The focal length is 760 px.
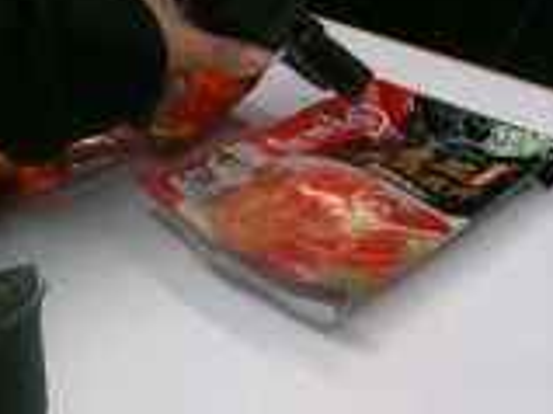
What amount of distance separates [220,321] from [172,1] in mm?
182

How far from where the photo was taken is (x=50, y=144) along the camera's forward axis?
0.388 meters

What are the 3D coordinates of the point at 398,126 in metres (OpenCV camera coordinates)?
(0.074, -0.048, 0.469)

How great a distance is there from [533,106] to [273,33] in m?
0.222

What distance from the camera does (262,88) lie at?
0.581 meters

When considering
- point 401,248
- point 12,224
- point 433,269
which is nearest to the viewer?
point 401,248

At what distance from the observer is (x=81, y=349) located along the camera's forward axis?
34.7 centimetres

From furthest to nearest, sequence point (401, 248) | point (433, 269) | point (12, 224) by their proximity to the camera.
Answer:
point (12, 224), point (433, 269), point (401, 248)

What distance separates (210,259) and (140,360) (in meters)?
0.079

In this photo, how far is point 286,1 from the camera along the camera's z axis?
1.336 ft

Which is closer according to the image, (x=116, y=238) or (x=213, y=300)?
(x=213, y=300)

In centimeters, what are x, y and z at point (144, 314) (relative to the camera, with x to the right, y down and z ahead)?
(-6.5, 5.3, 36.6)

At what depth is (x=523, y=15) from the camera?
163.4cm

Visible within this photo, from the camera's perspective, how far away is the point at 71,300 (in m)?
0.377

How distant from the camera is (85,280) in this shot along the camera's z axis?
0.391 metres

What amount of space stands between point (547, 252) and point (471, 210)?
0.160 feet

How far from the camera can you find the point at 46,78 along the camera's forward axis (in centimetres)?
37.3

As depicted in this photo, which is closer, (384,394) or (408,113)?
(384,394)

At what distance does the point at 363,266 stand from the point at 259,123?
0.697ft

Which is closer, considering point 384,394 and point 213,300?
point 384,394

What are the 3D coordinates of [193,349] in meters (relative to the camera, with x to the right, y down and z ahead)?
(-0.039, 0.066, 0.344)

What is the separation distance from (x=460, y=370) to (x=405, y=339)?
30 mm

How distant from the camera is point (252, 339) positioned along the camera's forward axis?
0.349 meters
